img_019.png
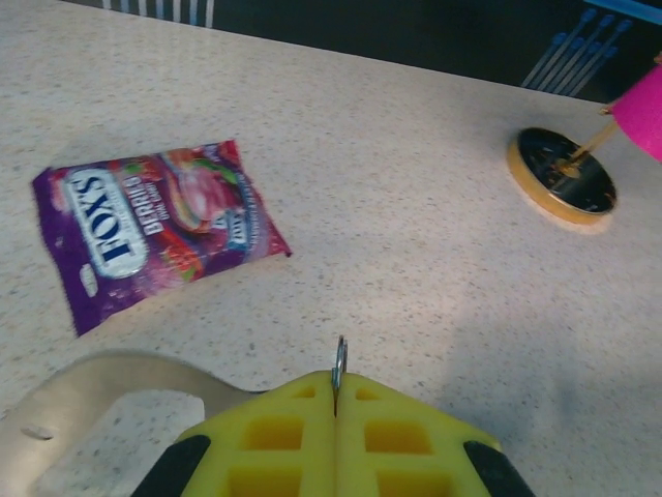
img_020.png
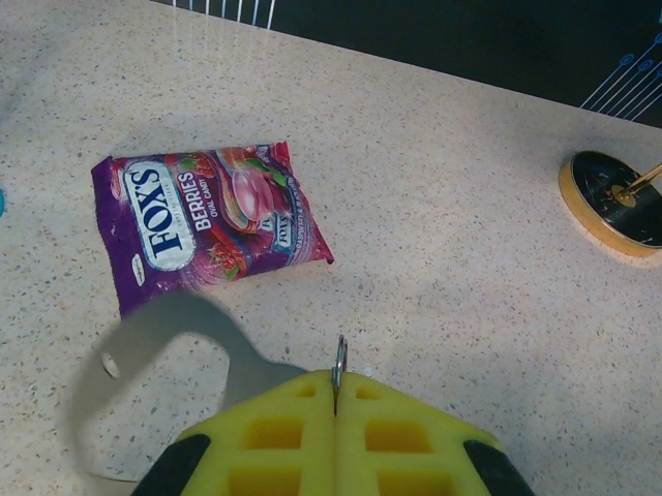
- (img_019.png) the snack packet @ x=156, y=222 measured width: 159 millimetres
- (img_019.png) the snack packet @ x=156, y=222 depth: 290 millimetres
